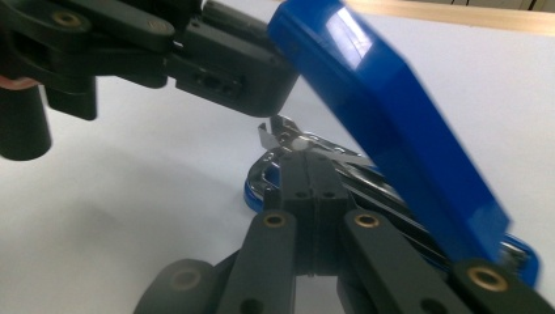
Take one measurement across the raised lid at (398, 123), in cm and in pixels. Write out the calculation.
Physical size ≈ 2.6 cm
Opposite edges: (365, 151), (430, 98)
Apparent size = √((430 − 365)² + (151 − 98)²) = 84 px
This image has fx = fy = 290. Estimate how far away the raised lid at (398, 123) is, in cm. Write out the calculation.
Distance = focal length × physical size / apparent size = 290 × 2.6 / 84 = 9.0 cm
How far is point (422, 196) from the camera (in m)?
0.092
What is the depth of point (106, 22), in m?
0.079
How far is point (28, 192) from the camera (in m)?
0.201
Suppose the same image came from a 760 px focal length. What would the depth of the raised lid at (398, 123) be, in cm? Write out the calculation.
Distance = focal length × physical size / apparent size = 760 × 2.6 / 84 = 23.5 cm
